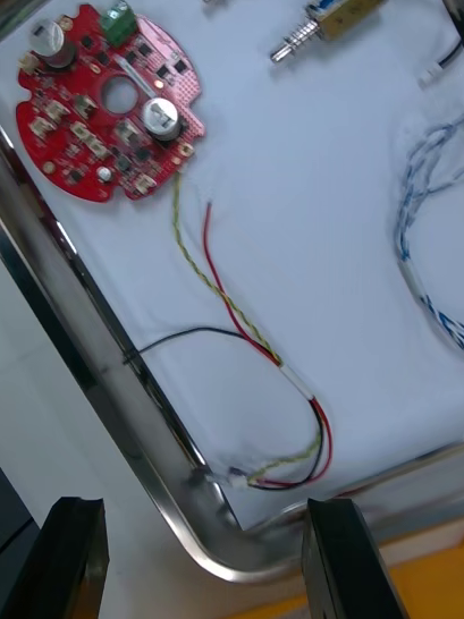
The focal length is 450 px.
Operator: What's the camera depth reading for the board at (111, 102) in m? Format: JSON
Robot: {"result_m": 0.213}
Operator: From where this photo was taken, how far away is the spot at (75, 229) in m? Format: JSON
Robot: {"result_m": 0.235}
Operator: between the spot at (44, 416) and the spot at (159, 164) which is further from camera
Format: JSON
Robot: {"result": "spot at (44, 416)"}
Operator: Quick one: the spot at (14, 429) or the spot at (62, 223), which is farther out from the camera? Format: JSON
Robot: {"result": "spot at (14, 429)"}
